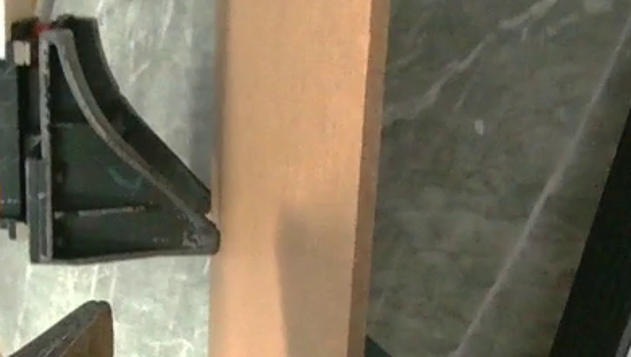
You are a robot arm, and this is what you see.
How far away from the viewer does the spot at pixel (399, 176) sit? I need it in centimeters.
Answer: 28.8 cm
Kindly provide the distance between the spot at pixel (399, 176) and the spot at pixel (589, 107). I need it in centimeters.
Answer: 8.1 cm
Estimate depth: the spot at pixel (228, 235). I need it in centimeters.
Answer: 29.7 cm
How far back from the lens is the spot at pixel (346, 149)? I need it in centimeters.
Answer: 10.1 cm
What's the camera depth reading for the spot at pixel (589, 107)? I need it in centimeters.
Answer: 22.9 cm
